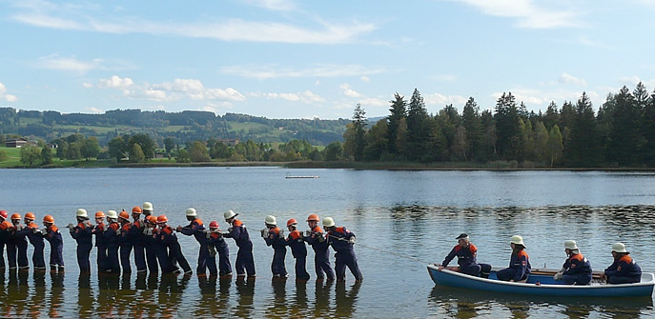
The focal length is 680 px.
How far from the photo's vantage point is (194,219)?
73.1ft

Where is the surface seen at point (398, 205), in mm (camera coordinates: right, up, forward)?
(5912, -3838, 56989)

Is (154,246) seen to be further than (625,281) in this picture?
Yes

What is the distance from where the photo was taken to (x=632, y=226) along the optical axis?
1534 inches

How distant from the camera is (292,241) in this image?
2124cm

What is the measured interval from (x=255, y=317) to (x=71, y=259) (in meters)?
13.3

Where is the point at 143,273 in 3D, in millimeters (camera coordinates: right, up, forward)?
(-6379, -3968, 23590)

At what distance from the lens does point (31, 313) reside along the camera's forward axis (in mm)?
18668

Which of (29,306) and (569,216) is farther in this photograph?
(569,216)

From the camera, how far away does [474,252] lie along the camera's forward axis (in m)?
20.7

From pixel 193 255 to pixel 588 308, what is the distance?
16.1 m

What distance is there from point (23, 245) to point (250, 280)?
8.43 meters

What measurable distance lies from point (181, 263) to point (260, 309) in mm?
5306

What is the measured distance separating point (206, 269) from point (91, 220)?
85.5ft

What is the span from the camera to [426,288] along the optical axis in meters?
22.0

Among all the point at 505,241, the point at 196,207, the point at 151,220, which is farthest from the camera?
the point at 196,207

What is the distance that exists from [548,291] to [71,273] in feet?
53.7

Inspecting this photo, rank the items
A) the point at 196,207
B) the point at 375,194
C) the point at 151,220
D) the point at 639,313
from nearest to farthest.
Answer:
the point at 639,313 → the point at 151,220 → the point at 196,207 → the point at 375,194

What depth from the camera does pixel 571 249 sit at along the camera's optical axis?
19422mm

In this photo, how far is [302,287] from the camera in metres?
21.8

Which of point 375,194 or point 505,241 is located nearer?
point 505,241

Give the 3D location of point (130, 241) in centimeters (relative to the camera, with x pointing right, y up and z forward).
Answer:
(-657, -273, 2266)

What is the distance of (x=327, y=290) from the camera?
2124 cm
